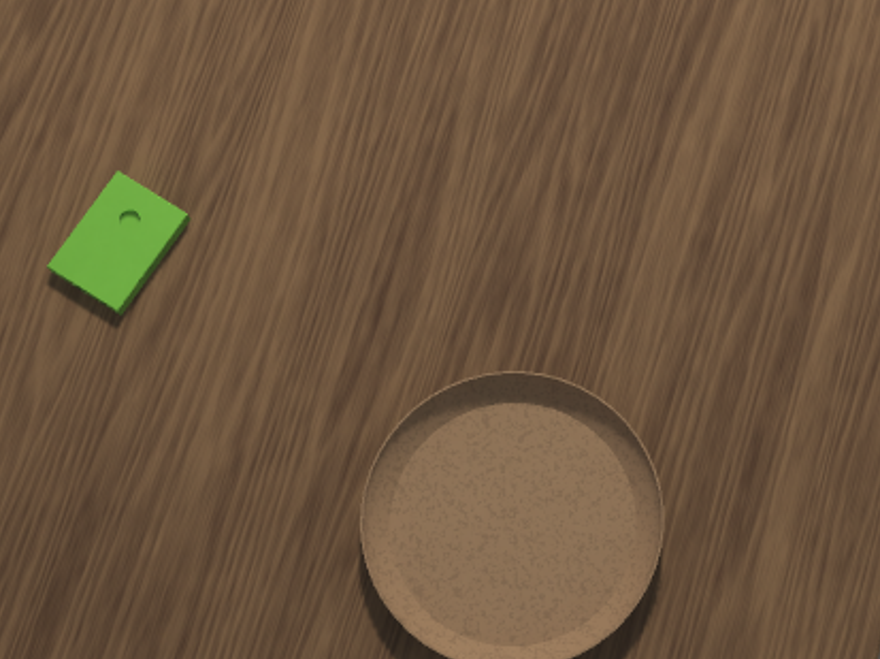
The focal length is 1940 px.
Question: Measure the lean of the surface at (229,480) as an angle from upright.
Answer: 90°

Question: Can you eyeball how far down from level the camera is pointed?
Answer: 73°

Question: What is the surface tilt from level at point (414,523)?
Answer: 0°

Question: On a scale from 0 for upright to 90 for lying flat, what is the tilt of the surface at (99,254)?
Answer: 90°

